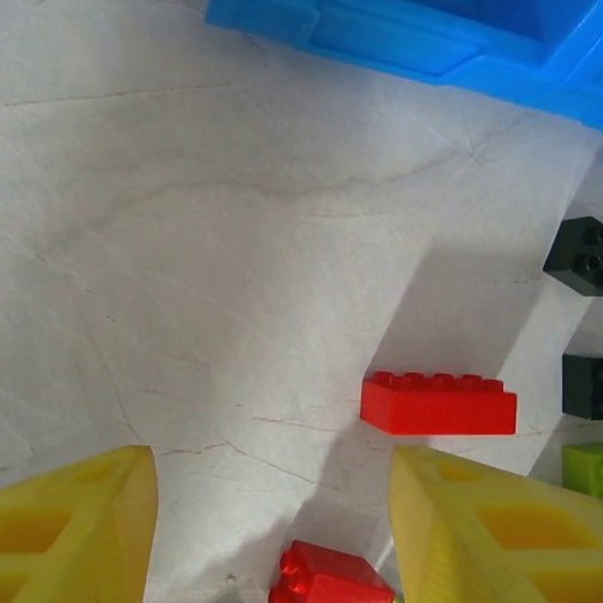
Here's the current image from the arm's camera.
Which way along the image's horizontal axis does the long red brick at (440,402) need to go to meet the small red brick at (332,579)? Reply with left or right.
left
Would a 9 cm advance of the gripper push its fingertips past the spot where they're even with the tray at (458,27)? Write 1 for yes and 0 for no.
0
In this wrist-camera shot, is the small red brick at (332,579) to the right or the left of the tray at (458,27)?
left
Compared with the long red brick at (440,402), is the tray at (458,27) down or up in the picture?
up
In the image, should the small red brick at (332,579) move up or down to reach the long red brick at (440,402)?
up
